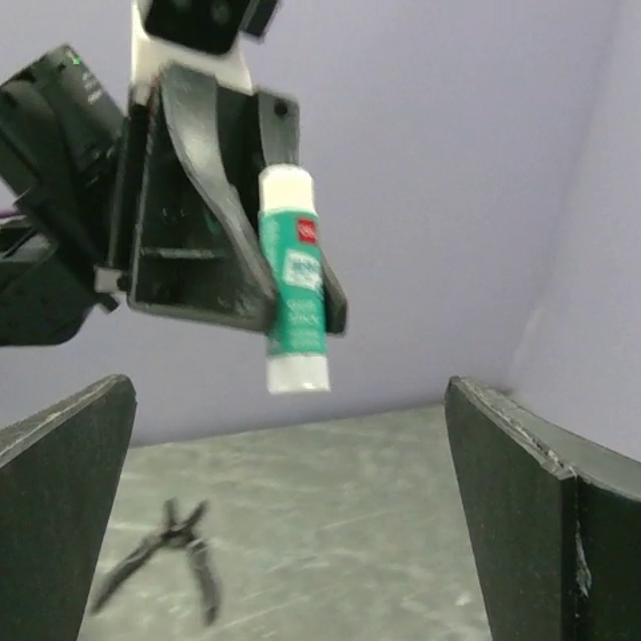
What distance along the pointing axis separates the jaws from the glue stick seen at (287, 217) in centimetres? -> 6.8 cm
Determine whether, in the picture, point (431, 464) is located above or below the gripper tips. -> below
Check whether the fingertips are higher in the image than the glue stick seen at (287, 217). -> no
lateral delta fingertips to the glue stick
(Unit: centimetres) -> 0.3 cm left
